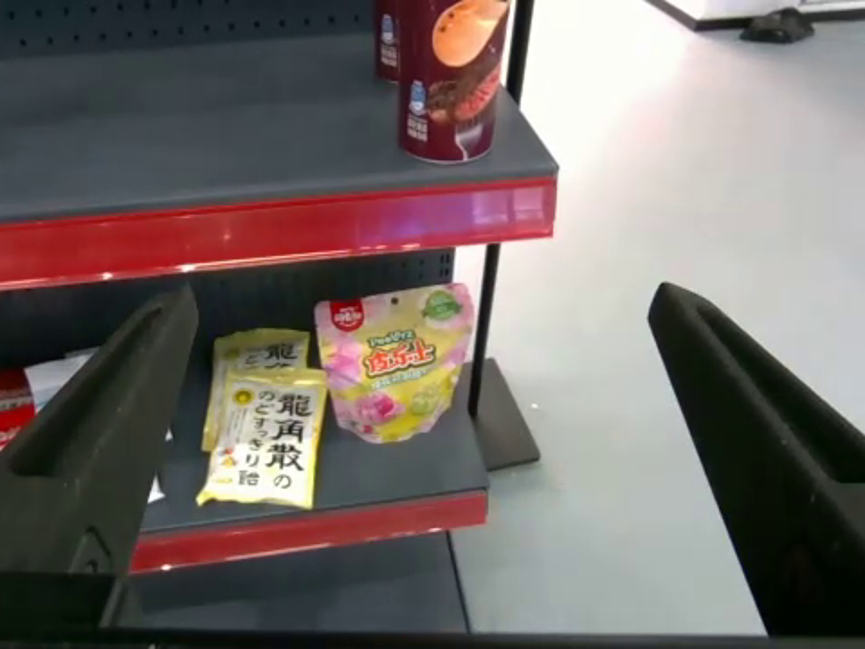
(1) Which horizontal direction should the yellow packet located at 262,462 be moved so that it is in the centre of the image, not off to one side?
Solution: right
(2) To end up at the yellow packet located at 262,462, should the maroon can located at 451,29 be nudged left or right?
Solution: left
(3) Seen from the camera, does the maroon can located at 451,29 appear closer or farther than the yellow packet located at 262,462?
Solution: closer
